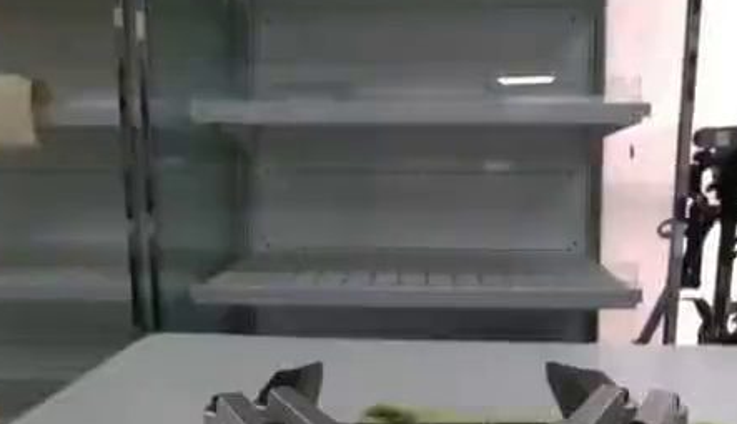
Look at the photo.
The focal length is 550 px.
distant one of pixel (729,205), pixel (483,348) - Pixel (729,205).
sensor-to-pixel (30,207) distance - 5.1 feet.
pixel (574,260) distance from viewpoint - 4.3 feet.
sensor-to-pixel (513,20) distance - 4.6 feet.
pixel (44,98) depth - 3.8 feet.
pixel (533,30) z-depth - 4.6 feet.
